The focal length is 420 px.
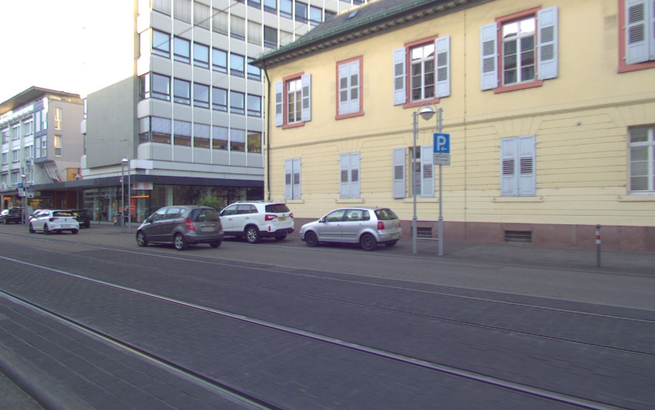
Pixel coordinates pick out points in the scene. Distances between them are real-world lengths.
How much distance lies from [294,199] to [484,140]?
949cm

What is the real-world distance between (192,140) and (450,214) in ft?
77.0

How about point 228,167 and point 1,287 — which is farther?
point 228,167

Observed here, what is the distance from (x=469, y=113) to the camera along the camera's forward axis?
15866mm

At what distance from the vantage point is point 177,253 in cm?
1399

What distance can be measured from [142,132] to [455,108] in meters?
23.9

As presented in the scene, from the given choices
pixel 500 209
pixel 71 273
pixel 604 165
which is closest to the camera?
pixel 71 273

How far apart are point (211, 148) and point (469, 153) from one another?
78.6 ft

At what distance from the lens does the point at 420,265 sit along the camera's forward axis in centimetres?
1107

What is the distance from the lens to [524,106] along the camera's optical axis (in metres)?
14.8

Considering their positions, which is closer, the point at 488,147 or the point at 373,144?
the point at 488,147

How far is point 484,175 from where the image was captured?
51.1 feet

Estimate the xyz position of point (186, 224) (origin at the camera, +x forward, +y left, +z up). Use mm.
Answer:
(14302, 4887, -646)

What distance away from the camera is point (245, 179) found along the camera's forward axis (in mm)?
37035

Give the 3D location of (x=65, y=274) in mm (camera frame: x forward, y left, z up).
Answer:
(8917, 5738, -1473)

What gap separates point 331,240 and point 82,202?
32265mm

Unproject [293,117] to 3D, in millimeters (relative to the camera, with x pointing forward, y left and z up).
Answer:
(21435, 1724, 4354)

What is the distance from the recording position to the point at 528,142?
14682 mm

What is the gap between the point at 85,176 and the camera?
37.2 meters

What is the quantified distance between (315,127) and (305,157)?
60.2 inches

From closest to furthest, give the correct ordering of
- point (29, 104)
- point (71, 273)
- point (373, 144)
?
point (71, 273) < point (373, 144) < point (29, 104)

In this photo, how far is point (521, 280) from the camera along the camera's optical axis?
8761mm

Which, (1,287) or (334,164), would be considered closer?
(1,287)
